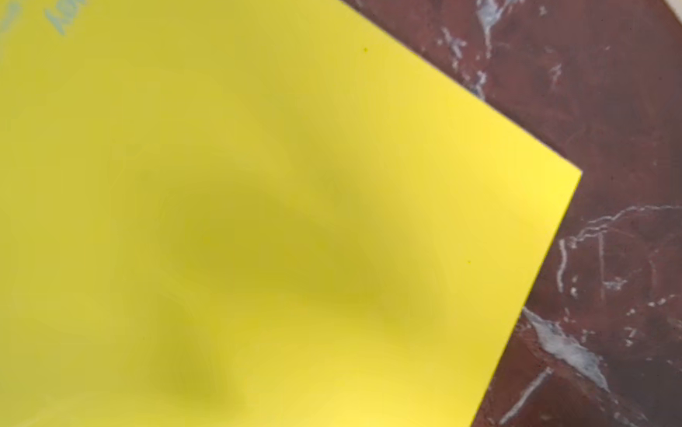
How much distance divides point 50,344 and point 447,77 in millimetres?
110

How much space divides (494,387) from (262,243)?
0.249ft

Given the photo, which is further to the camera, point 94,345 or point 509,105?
point 509,105

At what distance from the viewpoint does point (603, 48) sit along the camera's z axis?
150mm

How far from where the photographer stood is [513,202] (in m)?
0.143

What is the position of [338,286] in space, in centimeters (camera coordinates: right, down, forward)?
(0.0, 1.8, 13.2)

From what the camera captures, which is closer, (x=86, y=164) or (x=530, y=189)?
(x=86, y=164)

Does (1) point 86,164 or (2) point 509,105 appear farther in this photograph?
(2) point 509,105

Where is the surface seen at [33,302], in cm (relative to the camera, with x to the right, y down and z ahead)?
(-6.3, 1.8, 11.8)

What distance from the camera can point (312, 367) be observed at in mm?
131

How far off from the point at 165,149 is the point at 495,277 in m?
0.089

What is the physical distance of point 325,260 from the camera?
0.131 m

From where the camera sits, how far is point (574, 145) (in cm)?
14.8

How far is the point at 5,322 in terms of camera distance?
11.7cm

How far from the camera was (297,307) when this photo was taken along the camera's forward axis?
0.130 metres

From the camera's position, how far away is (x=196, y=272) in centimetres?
12.5

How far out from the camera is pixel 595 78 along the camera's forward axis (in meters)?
0.149

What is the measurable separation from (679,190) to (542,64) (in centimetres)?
6.3

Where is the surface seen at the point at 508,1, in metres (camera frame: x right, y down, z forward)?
(0.046, -0.053, 0.142)

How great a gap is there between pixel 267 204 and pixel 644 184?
0.115 metres
